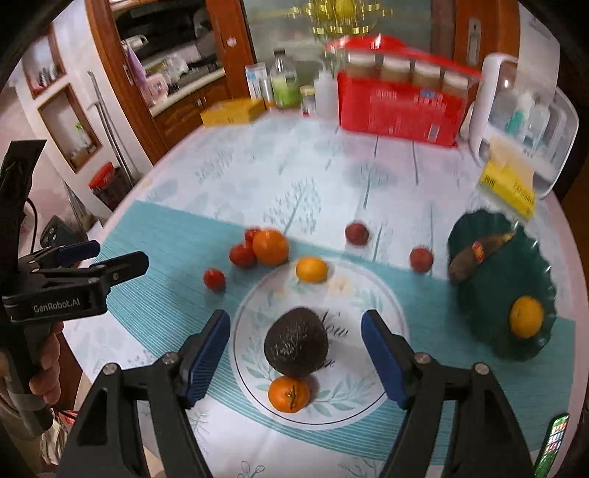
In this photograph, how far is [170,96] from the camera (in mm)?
1030

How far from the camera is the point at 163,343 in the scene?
0.796 ft

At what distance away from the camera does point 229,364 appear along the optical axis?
22.4cm

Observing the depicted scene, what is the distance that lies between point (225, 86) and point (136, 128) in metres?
0.897

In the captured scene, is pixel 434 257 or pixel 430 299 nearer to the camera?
pixel 430 299

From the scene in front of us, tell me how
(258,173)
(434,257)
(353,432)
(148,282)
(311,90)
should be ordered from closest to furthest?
(353,432)
(434,257)
(148,282)
(258,173)
(311,90)

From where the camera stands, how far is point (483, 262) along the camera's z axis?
0.235 m

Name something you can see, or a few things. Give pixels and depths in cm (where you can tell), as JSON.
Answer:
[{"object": "green plate", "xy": [515, 279]}, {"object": "white organiser", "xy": [523, 121]}, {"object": "yellow-orange fruit", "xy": [312, 269], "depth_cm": 24.9}, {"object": "yellow box", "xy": [232, 112], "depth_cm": 52.4}, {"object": "white plate", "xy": [372, 390], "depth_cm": 19.1}, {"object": "brown banana", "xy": [475, 254], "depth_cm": 21.1}]

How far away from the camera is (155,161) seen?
1.117 m

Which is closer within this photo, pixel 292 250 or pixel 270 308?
pixel 270 308

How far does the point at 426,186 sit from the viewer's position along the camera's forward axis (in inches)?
13.23

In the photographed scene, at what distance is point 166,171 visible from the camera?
47.4 centimetres

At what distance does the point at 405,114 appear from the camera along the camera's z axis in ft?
1.178

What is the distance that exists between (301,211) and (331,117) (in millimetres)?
351

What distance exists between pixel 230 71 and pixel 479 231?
2.769 ft

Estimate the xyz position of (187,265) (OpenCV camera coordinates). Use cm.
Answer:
(-15.9, 1.8, 30.5)

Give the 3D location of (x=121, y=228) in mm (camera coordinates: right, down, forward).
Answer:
(-382, -53, 384)

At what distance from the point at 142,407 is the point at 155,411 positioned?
10.32 inches
